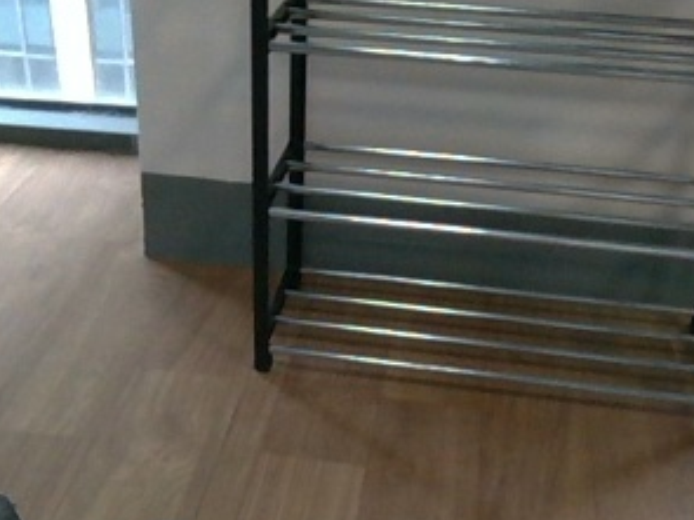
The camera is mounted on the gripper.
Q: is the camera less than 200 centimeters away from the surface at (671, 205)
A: Yes.
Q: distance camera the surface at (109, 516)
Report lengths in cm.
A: 79.9 centimeters.
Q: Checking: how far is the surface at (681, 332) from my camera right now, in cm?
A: 111.4 centimeters.
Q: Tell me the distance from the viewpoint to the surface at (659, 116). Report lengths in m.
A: 1.139 meters.
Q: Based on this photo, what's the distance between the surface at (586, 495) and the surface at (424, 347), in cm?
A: 27.6 centimeters.
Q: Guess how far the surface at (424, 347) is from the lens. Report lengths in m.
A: 1.059 meters.
